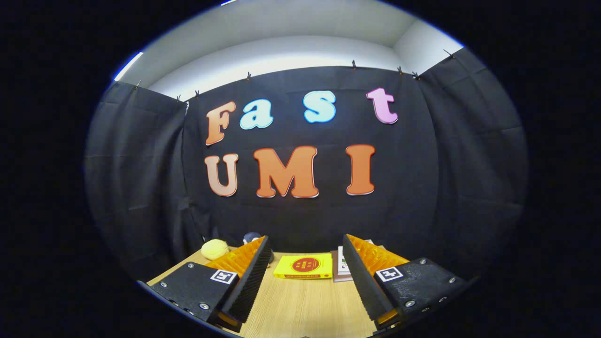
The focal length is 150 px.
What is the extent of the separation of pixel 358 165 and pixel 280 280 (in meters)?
0.742

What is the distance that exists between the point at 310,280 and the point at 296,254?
0.251 meters

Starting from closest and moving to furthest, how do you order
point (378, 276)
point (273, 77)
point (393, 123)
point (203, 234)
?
1. point (378, 276)
2. point (393, 123)
3. point (273, 77)
4. point (203, 234)

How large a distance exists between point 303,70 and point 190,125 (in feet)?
3.474

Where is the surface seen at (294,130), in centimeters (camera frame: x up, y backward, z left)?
(28.6, -81.8, 6.1)

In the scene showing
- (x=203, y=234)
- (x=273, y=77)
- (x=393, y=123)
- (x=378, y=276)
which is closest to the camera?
(x=378, y=276)

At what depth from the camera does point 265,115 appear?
85.2 centimetres

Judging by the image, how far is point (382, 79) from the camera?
711 mm

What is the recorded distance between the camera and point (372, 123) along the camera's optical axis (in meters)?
0.740

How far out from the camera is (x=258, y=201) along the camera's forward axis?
2.881 feet

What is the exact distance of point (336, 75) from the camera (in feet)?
2.501

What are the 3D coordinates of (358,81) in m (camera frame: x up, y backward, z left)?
(0.659, -0.740, -0.328)

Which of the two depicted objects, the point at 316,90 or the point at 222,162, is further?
the point at 222,162

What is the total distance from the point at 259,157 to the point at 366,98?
74.1 centimetres

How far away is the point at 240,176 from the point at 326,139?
1.883 feet

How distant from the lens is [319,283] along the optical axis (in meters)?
0.478

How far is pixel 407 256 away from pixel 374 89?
1.233 m

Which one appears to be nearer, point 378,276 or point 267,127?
point 378,276

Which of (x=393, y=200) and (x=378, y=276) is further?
(x=393, y=200)

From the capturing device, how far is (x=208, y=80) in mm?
1066

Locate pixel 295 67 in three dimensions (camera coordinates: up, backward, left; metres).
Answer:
(0.924, -0.876, 0.075)

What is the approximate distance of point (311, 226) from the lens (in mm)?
822

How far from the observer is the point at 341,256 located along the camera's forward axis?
1.966 feet
